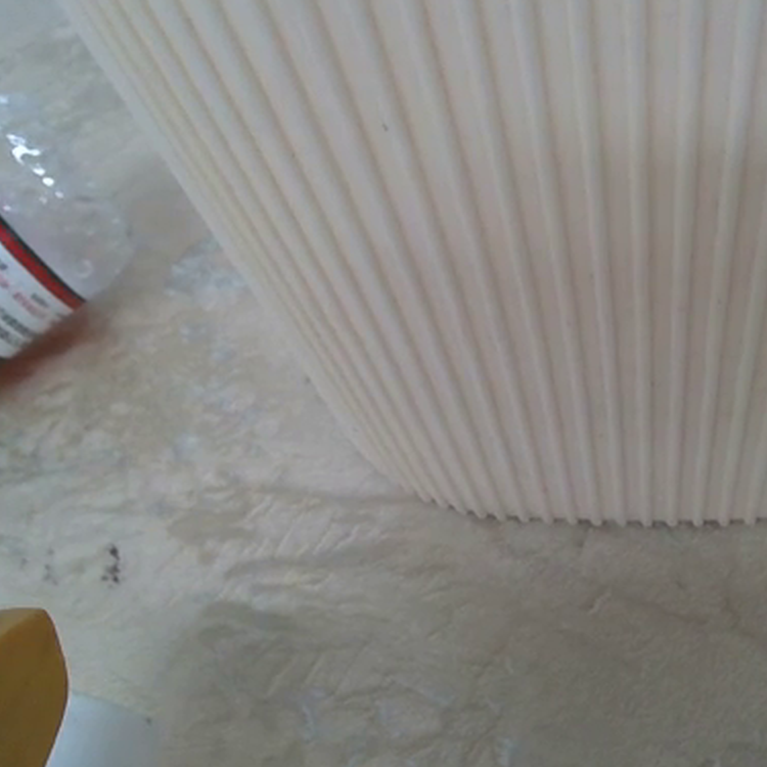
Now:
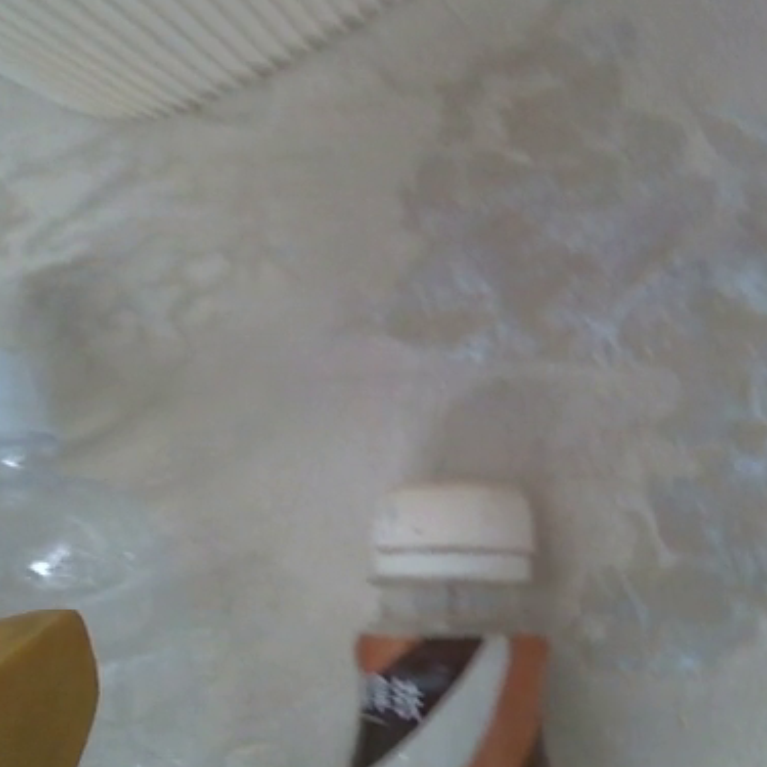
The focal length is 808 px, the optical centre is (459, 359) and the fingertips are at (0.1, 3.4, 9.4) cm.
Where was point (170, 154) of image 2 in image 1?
[438, 555]
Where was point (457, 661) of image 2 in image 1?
out of view
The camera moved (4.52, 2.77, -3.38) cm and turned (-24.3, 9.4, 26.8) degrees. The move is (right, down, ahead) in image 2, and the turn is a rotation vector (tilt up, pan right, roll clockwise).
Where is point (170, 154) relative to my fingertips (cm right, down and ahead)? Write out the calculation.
Match in image 1: (438, 555)
Lens distortion: small
With the camera's turn undone = (438, 555) rotated by (24.3, -9.4, -26.8) degrees = (319, 239)
Disparity in x = 319 - 170 = 149 px
Pixels from centre = 319 - 459 = -140 px
Depth = (focal length * move right - pixels from centre * move ahead) / disparity = (808 * 4.52 - (-140) * (-3.38)) / 149 = (3652.16 - 473.2) / 149 = 3178.96 / 149 = 21.3 cm
Right of the camera = (x - centre x) * depth / focal length = (170 - 459) * 21.3 / 808 = -7.6 cm
Down from the camera = (y - centre y) * depth / focal length = (154 - 359) * 21.3 / 808 = -5.4 cm
Offset = (right, down, depth) - fingertips = (-7.6, -5.4, 21.3) - (0.1, 3.4, 9.4) = (-7.7, -8.8, 11.9) cm
Would closing now pinch that exact spot? no
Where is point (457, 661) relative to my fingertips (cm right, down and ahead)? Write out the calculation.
Match in image 1: out of view, so can't triangulate
Depth ≈ 14.4 cm
Right of the camera = (x - centre x) * depth / focal length = (457 - 459) * 14.4 / 808 = 0.0 cm
Down from the camera = (y - centre y) * depth / focal length = (661 - 359) * 14.4 / 808 = 5.4 cm
Offset = (right, down, depth) - fingertips = (0.0, 5.4, 14.4) - (0.1, 3.4, 9.4) = (-0.1, 2.0, 5.0) cm
Would closing now pinch that exact spot? no
